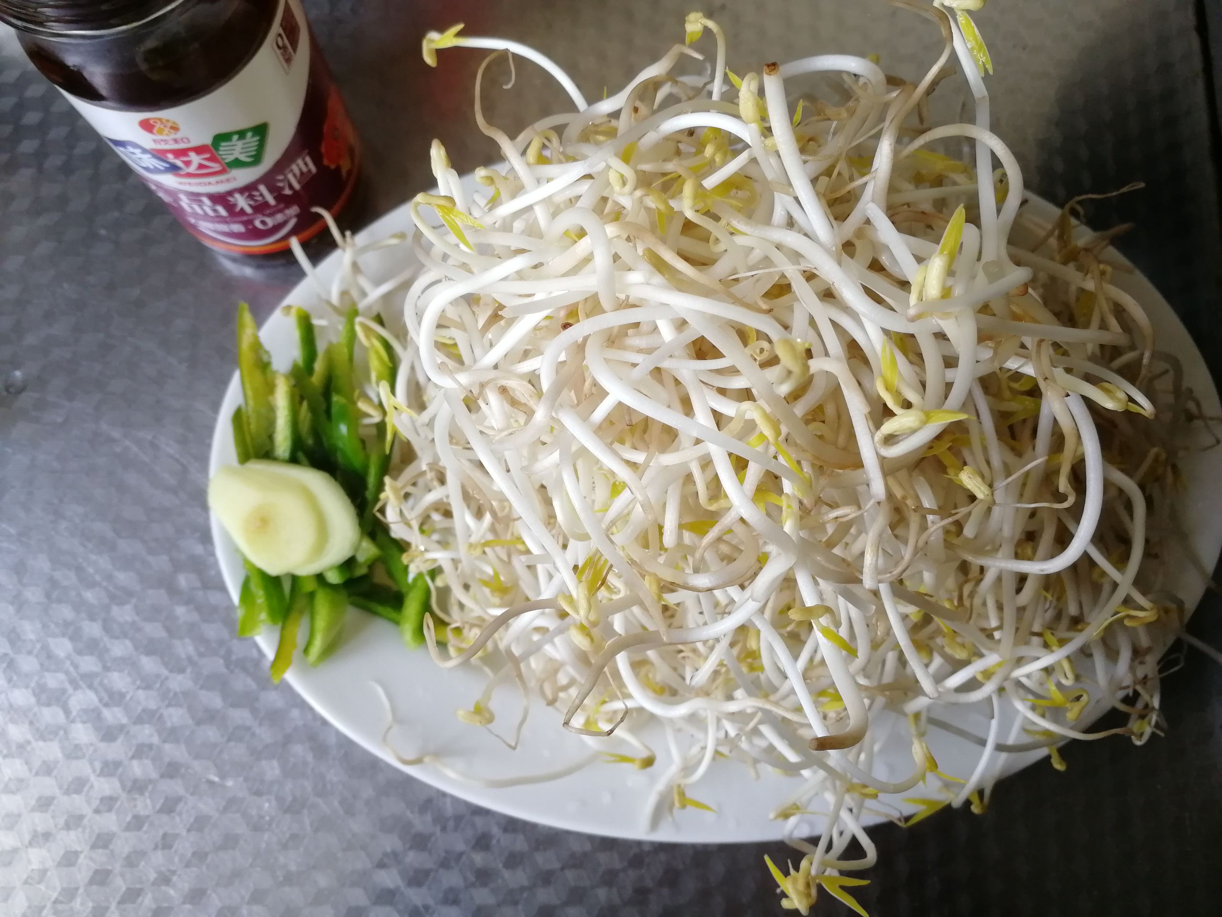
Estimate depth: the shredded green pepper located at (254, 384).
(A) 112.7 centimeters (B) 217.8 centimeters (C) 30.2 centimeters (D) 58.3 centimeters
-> (C)
